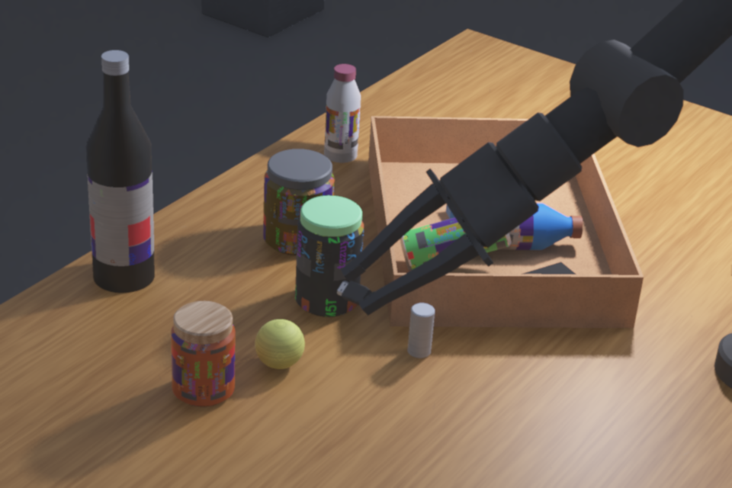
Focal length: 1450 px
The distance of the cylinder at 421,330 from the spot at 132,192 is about 38 cm.
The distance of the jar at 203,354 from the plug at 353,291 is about 29 cm.
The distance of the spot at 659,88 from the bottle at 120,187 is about 70 cm.
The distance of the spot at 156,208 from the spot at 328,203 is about 155 cm.
